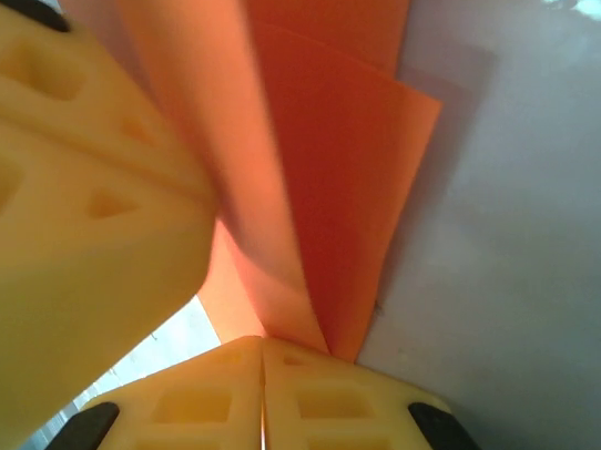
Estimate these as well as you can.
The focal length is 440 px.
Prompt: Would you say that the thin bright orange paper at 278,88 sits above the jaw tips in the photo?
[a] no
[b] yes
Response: b

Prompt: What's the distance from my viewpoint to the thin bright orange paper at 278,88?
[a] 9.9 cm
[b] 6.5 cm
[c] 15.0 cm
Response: b

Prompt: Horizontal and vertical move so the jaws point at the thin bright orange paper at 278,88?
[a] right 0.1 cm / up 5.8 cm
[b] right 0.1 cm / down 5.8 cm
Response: a

